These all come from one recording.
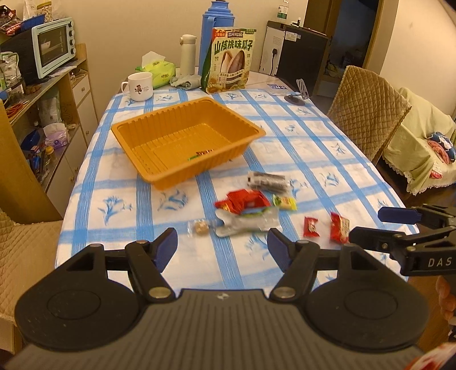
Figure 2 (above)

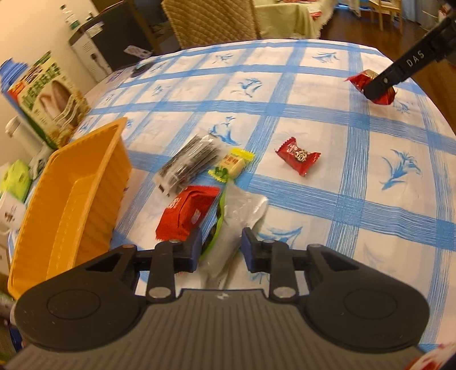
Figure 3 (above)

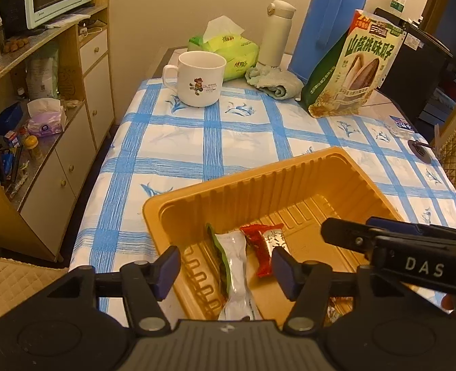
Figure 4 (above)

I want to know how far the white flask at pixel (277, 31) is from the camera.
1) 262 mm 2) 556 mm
2
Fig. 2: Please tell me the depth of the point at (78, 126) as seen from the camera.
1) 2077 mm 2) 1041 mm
2
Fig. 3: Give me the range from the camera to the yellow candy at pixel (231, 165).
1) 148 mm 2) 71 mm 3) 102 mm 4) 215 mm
4
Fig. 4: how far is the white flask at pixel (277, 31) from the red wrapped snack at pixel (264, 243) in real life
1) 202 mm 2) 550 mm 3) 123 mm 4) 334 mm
2
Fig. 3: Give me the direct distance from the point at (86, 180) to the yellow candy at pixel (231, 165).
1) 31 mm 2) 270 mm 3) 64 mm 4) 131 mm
2
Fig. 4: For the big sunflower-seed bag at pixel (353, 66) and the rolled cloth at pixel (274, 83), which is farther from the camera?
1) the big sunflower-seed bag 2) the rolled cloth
2
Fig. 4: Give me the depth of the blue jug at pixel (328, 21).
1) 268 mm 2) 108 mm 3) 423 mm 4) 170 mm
3
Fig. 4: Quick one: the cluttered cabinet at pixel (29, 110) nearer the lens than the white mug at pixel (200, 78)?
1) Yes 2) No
2
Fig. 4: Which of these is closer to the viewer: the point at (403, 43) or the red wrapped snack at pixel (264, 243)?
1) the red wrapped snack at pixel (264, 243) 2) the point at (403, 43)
1
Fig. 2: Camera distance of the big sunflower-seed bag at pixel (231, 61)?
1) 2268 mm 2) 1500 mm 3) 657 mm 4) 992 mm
3
